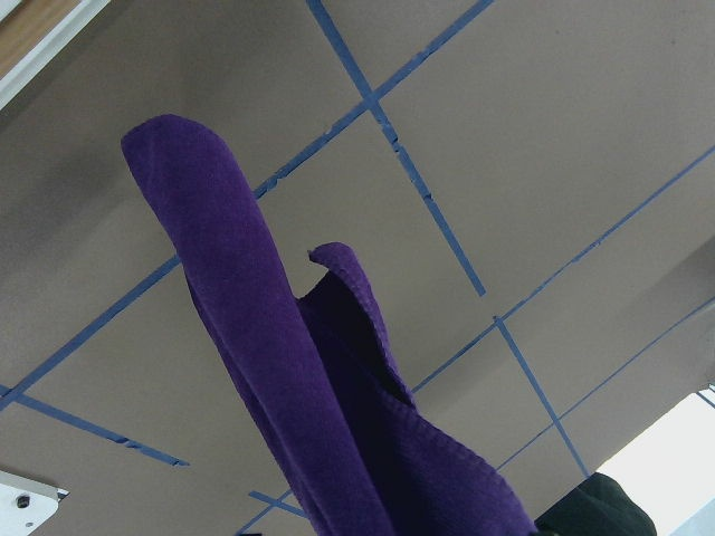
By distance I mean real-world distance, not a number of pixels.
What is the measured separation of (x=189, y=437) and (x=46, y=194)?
314 mm

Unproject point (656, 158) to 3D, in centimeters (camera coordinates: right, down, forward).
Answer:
(38.4, -14.6, 66.8)

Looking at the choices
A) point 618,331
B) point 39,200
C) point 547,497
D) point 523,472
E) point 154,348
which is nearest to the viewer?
point 39,200

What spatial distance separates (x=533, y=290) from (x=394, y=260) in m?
0.26

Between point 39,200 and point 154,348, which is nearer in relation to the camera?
point 39,200

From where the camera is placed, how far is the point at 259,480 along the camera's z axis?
2.214 ft

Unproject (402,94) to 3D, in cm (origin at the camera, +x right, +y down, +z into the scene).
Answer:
(3.9, -15.3, 45.1)

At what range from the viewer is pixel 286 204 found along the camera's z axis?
0.46m

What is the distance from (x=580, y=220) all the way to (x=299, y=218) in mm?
392

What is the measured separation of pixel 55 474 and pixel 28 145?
34.2 centimetres

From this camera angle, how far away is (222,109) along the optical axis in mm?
390

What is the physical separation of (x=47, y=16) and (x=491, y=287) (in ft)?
1.80

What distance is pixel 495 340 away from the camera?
2.424ft

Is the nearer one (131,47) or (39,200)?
(131,47)

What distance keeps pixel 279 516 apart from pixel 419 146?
56.0 centimetres

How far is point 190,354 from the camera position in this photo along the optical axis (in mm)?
507

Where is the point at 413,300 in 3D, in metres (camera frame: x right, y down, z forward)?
(0.066, 0.035, 0.612)

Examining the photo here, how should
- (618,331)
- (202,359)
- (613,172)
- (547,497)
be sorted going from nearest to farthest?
(202,359) → (613,172) → (618,331) → (547,497)

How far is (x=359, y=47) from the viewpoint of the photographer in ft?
1.34

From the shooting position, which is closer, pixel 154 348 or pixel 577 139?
pixel 154 348

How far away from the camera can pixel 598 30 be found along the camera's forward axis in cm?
50.7

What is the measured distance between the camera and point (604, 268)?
76.4cm

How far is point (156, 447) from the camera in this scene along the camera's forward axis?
55.7 centimetres
